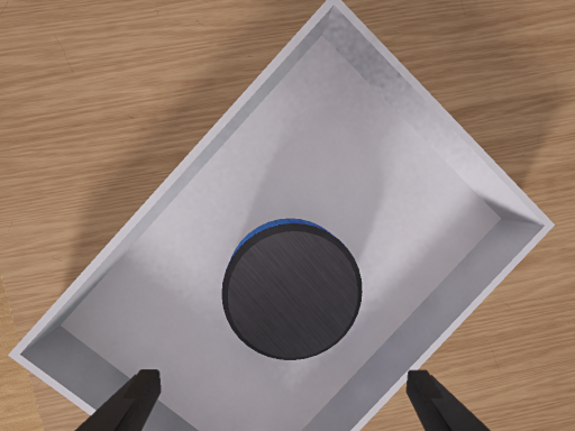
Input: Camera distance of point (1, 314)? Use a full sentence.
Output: Seen from the camera, point (1, 314) lies at a depth of 113.0 centimeters.
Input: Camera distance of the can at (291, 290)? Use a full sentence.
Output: Seen from the camera, the can at (291, 290) lies at a depth of 19.1 centimeters.
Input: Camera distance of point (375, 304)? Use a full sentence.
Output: Seen from the camera, point (375, 304) lies at a depth of 23.3 centimeters.
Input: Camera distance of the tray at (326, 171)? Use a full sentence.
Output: Seen from the camera, the tray at (326, 171) lies at a depth of 22.0 centimeters.
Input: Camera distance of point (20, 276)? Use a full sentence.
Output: Seen from the camera, point (20, 276) lies at a depth of 21.5 centimeters.
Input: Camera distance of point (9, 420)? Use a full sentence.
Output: Seen from the camera, point (9, 420) lies at a depth of 117.2 centimeters.
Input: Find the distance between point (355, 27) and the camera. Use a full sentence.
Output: Point (355, 27) is at a depth of 17.6 centimeters.
